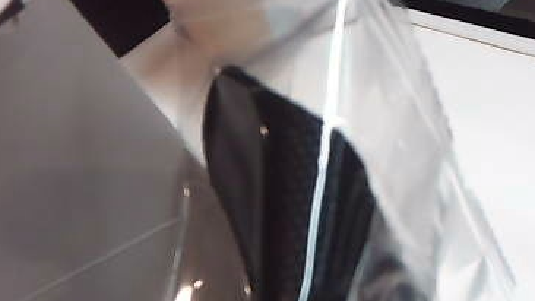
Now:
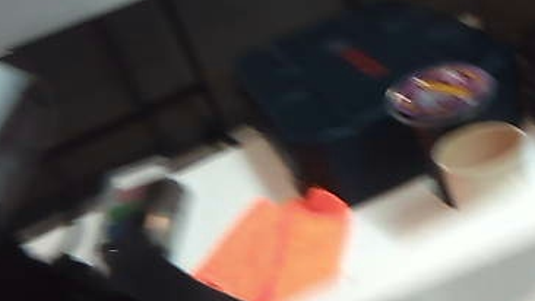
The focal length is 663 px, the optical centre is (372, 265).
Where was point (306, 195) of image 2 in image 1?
hidden
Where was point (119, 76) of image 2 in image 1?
out of view
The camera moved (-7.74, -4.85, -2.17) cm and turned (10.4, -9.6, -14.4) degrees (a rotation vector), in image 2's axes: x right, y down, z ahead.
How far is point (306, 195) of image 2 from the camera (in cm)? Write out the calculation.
Same point in image 1: hidden, so can't triangulate
Depth by eye: about 77.4 cm
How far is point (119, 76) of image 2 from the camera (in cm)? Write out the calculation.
Same point in image 1: out of view, so can't triangulate
Depth by eye: about 291.0 cm
